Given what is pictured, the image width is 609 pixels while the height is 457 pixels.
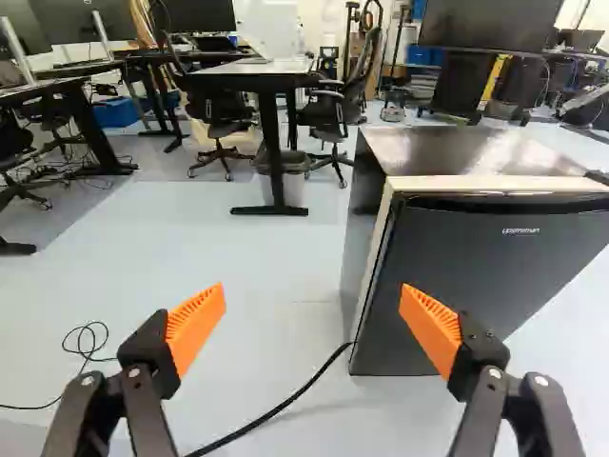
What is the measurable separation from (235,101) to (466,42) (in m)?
3.35

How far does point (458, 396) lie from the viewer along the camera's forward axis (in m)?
0.11

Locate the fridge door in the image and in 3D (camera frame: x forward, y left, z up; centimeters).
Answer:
[496, 276], at (49.6, -40.1, -8.4)

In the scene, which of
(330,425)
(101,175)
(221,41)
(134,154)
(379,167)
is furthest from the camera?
(134,154)

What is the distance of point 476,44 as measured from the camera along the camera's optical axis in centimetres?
292.9

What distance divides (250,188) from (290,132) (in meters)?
0.80

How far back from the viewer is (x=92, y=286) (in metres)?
1.18

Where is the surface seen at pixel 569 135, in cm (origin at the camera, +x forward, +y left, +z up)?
(323.6, -380.0, 153.4)

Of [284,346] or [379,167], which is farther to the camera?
[284,346]

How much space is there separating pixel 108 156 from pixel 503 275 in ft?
9.61

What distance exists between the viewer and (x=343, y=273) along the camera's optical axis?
3.285 ft

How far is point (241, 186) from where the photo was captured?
1995mm

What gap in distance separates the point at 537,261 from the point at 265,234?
50.91 inches

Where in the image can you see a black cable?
(285, 405)

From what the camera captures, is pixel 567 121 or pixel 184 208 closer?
pixel 184 208

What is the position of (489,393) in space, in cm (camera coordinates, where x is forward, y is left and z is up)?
(9.4, -7.4, -6.6)

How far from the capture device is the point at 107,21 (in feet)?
4.93

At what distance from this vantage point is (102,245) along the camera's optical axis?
1431 millimetres

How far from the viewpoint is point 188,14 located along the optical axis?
1568 mm
